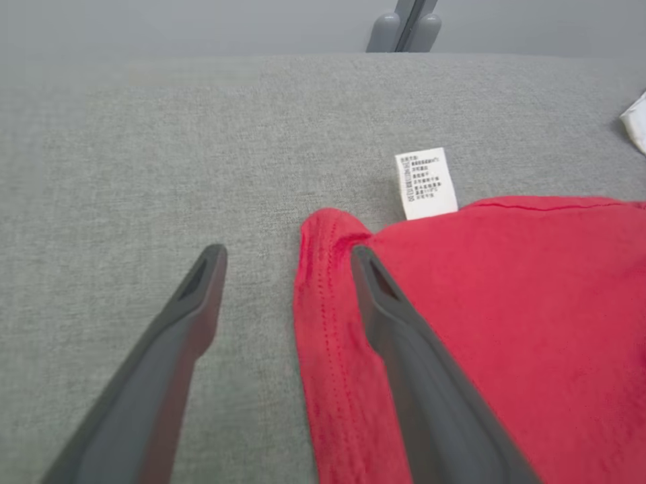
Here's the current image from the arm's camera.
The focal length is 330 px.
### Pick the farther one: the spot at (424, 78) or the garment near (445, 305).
the spot at (424, 78)

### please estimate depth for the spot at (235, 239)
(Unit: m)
about 0.153 meters

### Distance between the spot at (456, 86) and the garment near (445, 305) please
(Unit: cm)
about 17.2 centimeters

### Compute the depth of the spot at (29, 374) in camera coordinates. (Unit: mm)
about 116 millimeters

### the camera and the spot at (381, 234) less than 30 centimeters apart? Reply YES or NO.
YES

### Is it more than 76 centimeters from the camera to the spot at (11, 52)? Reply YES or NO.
NO

